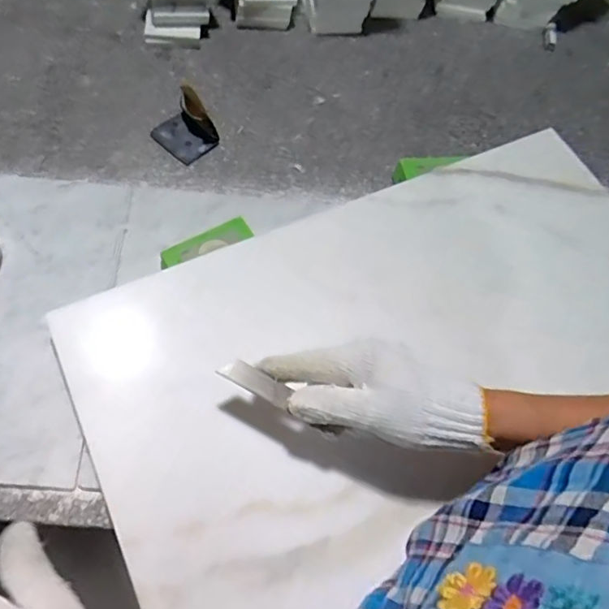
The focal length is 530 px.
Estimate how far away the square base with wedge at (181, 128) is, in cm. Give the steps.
Opposite edges: (183, 84), (187, 166)
Physical size ≈ 9.6 cm
Size in the image = √((187 - 183)² + (166 - 84)²) = 82 px
Distance from the camera = focal length × physical size / size in the image = 530 × 9.6 / 82 = 62.0 cm
